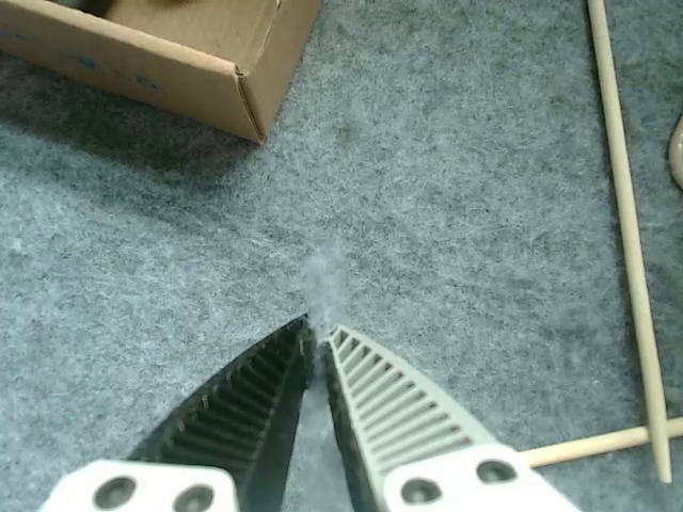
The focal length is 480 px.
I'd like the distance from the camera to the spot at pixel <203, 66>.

14 cm

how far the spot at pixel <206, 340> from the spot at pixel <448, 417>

11 cm

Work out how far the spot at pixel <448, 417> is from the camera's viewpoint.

9 cm

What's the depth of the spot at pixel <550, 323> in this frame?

18 cm

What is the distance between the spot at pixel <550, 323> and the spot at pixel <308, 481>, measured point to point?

10 cm

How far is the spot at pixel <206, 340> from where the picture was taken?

18 cm

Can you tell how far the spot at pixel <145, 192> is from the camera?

18 cm

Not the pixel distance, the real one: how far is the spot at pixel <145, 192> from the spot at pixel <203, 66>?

7 cm

